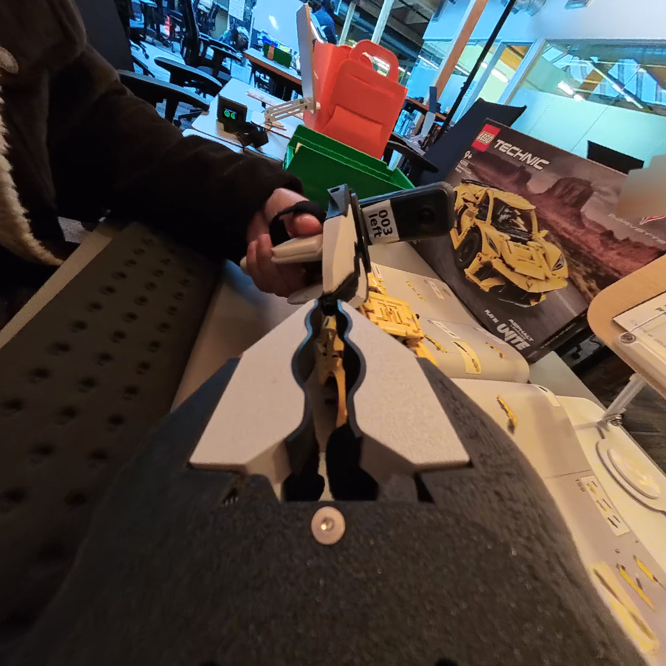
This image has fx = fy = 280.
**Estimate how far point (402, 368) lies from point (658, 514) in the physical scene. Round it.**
47cm

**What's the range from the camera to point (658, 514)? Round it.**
33cm

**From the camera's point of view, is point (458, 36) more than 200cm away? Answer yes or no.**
yes

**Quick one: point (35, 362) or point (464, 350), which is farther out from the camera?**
point (464, 350)

